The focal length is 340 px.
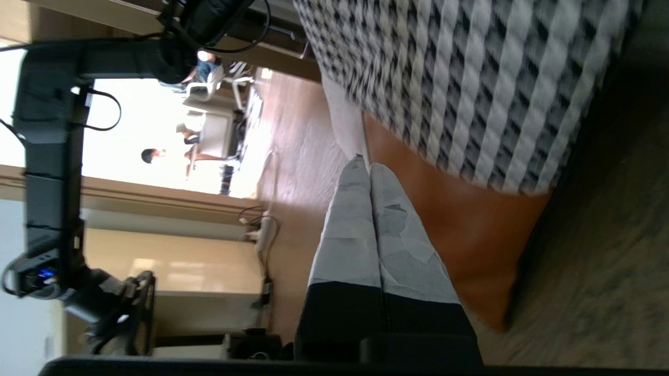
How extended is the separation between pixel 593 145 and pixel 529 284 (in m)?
0.153

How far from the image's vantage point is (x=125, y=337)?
28.01 inches

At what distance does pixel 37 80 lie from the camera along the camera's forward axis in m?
0.498

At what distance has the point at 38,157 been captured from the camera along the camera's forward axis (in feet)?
1.776

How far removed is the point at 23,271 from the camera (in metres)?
0.597

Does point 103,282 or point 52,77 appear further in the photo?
point 103,282

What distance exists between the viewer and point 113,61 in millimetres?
489

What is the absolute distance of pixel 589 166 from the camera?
305 millimetres

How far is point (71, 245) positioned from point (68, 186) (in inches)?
4.97

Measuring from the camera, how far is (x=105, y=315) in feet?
2.286

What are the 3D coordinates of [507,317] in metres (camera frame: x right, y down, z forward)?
(0.193, 0.142, 0.371)

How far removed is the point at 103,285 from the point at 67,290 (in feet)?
0.210

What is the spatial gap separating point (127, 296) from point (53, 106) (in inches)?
16.94

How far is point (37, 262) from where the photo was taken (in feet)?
1.964

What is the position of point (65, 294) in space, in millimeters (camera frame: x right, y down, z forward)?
(-516, 201, 638)

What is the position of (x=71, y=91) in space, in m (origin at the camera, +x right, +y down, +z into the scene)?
(-0.405, -0.151, 0.511)

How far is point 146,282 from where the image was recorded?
780 millimetres

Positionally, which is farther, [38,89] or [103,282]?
[103,282]

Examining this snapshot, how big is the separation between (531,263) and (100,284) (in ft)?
2.573

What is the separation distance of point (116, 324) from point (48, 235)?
0.248m
